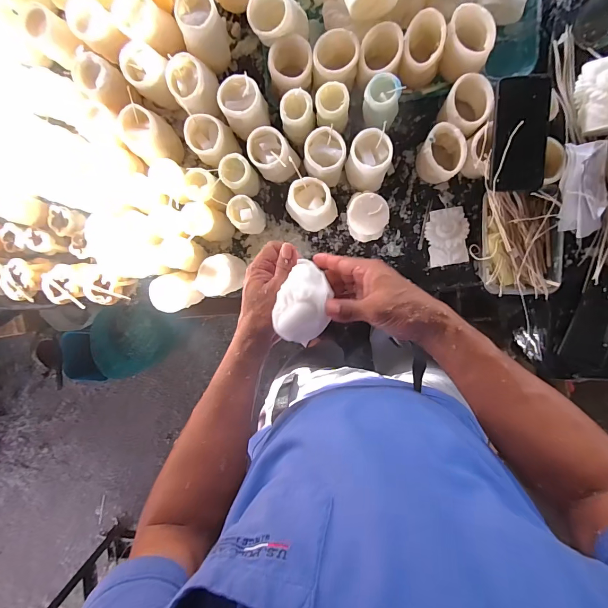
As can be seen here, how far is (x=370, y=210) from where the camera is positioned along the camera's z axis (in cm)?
54.3

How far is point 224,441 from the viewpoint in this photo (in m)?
0.400

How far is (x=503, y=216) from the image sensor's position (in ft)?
1.797

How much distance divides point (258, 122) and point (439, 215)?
1.078 feet

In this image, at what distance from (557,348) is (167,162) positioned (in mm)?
709

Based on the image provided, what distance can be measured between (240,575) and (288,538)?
0.121 ft

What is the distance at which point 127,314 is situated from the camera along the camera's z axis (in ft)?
3.953

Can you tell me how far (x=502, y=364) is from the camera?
0.363 m

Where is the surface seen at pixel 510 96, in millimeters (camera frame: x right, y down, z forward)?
(292, -293, 500)

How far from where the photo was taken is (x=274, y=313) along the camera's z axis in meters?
0.400

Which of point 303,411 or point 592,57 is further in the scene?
point 592,57

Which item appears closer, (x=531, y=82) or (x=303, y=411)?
(x=303, y=411)

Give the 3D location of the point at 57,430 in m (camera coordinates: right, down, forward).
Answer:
(-1.001, 0.511, 1.437)

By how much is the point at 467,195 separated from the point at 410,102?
7.23 inches

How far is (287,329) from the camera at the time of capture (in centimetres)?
39.9

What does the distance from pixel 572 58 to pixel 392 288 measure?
476mm

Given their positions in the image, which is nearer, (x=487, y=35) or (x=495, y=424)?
(x=495, y=424)

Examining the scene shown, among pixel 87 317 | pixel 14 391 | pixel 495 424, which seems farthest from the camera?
pixel 14 391

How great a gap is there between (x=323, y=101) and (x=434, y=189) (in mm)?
242

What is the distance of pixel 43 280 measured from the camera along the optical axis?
613 mm

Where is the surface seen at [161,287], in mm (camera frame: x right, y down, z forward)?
(-231, -26, 574)

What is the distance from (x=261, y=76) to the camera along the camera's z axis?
632mm

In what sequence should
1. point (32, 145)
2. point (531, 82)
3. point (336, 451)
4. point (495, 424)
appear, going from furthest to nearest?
point (32, 145) > point (531, 82) > point (495, 424) > point (336, 451)
